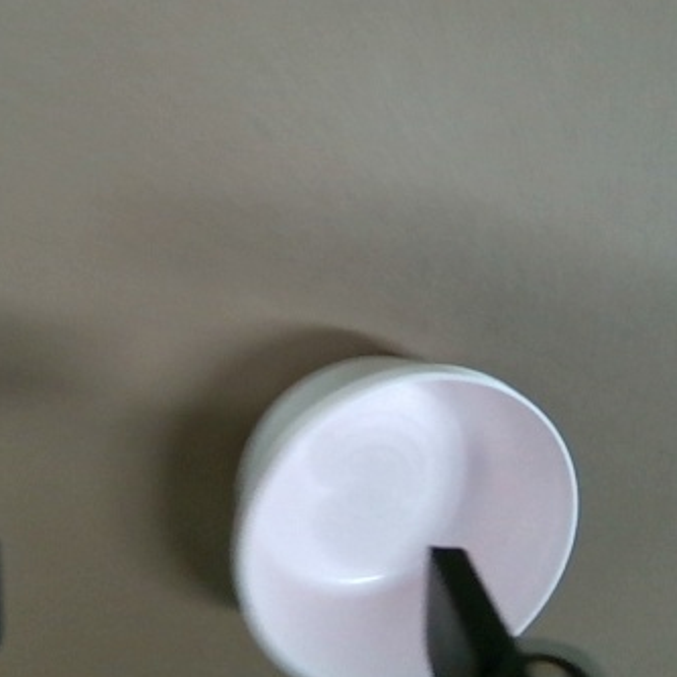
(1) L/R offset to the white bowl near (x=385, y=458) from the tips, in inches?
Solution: 2.1 inches to the right or so.
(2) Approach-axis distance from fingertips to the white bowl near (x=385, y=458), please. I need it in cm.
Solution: The white bowl near (x=385, y=458) is 11.6 centimeters ahead.
